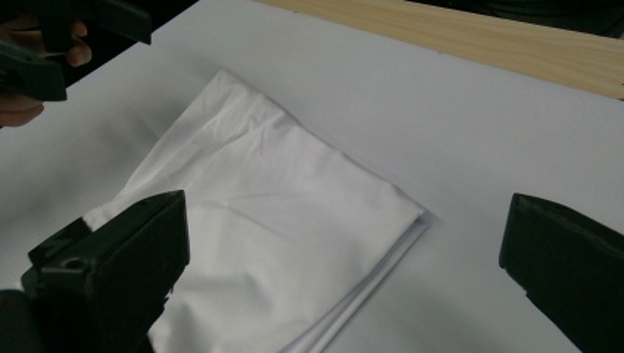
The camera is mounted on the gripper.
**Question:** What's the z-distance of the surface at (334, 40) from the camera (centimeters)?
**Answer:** 34 cm, roughly.

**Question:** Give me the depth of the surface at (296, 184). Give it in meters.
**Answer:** It's roughly 0.23 m from the lens.

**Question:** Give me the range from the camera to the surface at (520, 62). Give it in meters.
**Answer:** Its depth is about 0.28 m.

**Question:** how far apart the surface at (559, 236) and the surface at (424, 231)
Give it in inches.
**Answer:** Approximately 5 in.

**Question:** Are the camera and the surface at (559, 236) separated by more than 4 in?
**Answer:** no

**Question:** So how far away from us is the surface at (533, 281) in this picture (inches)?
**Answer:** It's 3 in away.

